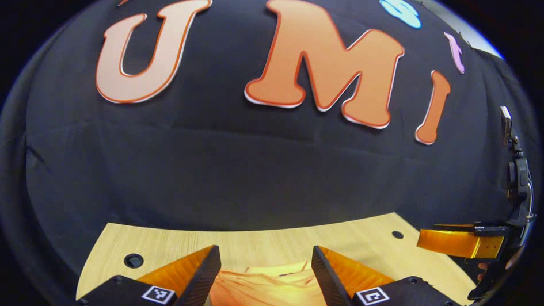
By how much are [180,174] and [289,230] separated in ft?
1.225

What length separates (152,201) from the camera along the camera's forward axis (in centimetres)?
38.0

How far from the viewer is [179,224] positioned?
0.427 metres

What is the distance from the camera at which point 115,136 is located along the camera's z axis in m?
0.298

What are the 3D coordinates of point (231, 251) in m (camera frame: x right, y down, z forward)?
(-0.104, 0.285, 0.404)

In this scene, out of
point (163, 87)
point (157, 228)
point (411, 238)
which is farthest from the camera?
point (411, 238)

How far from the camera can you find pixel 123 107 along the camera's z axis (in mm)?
285

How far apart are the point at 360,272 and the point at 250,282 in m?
0.339

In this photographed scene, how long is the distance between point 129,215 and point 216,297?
0.346 meters

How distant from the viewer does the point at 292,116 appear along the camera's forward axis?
393 mm

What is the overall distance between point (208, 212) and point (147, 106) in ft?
1.079

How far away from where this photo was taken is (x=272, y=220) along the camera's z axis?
19.51 inches

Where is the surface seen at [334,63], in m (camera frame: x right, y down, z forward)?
(0.141, -0.236, 0.358)

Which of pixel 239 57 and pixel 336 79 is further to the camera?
pixel 336 79

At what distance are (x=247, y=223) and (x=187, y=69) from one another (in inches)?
18.14

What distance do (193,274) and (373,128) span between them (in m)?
0.517

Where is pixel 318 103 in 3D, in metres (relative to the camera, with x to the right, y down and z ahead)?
(0.102, -0.128, 0.390)

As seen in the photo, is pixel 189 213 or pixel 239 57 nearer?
pixel 239 57

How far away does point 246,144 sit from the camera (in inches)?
15.41

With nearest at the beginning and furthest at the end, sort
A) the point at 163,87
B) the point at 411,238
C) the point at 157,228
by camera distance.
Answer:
the point at 163,87, the point at 157,228, the point at 411,238

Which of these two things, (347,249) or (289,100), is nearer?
(289,100)

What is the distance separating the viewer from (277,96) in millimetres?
365

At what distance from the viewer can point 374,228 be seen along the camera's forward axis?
22.07 inches
